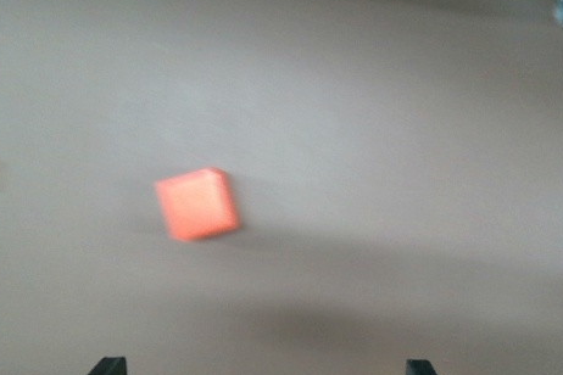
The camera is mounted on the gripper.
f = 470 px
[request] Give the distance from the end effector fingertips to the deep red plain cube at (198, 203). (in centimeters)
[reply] 23.7 cm.
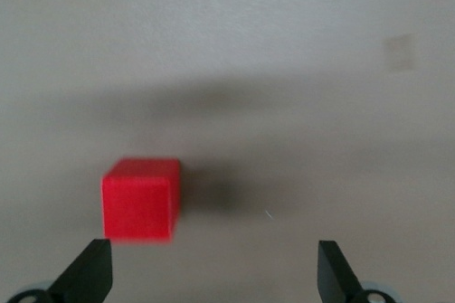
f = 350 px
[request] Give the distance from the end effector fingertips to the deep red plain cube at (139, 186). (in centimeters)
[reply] 9.7 cm.
